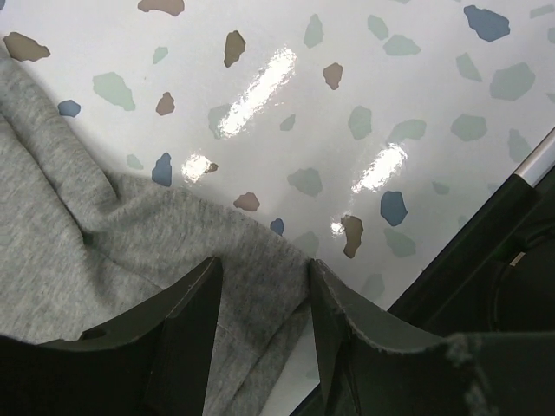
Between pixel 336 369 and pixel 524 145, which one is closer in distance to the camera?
pixel 336 369

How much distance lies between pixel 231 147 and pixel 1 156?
93mm

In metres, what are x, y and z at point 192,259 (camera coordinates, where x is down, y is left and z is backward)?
(0.021, 0.039, -0.146)

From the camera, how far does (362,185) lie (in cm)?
15.1

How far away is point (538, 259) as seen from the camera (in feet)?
0.45

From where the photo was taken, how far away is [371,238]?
0.15 metres

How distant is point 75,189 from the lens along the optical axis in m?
0.14

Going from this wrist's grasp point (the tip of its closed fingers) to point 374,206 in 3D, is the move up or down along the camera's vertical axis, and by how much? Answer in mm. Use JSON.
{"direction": "up", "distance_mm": 26}

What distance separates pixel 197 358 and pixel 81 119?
0.377 ft

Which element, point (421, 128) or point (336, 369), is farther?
point (421, 128)

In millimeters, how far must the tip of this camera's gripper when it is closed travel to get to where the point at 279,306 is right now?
20

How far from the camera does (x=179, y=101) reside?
0.15 meters

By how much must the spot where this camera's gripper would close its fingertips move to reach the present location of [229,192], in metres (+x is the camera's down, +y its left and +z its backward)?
(-0.032, 0.016, -0.002)

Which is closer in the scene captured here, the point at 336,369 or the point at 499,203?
the point at 336,369

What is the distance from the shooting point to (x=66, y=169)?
0.14 meters

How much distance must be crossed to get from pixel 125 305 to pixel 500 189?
0.17 meters

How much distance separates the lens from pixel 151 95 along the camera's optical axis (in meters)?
0.15

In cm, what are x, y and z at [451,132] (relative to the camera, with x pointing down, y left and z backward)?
(-3.5, -7.5, -14.9)

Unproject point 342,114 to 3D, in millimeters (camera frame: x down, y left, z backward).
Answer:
(-42, -26, -148)

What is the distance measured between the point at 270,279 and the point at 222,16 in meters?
0.12

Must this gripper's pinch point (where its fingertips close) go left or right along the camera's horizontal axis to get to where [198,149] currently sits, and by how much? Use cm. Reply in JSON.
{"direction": "left", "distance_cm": 2.9}

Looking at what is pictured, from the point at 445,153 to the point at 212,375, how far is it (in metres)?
0.14

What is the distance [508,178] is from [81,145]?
0.620 feet

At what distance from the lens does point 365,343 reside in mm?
63

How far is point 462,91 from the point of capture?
0.484 ft
